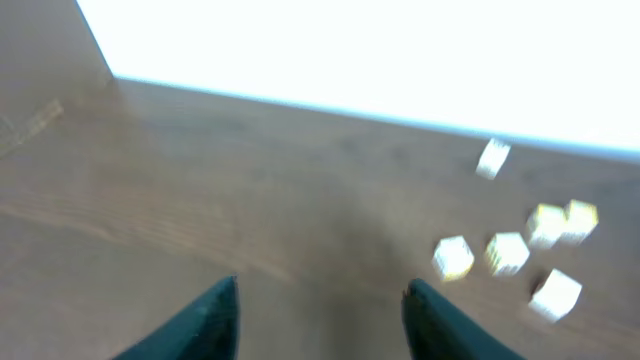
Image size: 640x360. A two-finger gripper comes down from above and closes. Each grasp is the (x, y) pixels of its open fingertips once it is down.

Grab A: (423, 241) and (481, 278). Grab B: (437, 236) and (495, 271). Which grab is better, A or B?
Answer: A

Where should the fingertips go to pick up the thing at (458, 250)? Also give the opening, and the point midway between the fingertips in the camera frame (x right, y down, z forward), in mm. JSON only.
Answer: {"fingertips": [[425, 262], [484, 267]], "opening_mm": 75, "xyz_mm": [167, 106, 408]}

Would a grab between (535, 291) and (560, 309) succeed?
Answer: No

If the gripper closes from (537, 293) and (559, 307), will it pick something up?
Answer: No

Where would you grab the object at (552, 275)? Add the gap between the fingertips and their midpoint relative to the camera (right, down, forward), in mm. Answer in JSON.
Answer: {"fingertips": [[524, 285], [573, 316]], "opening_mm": 55, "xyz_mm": [265, 141, 378]}

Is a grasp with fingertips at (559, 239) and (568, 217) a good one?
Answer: No

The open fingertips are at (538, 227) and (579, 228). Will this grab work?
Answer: No

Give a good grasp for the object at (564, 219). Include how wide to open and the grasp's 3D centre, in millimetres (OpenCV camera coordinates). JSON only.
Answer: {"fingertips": [[524, 220], [591, 234]], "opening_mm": 88, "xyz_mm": [332, 65, 455]}

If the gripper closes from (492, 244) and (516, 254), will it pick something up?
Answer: No

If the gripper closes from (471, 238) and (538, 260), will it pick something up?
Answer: Yes

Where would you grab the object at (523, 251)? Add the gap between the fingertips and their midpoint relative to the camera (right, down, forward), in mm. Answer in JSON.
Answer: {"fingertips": [[493, 235], [525, 275]], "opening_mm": 63, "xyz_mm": [243, 96, 422]}

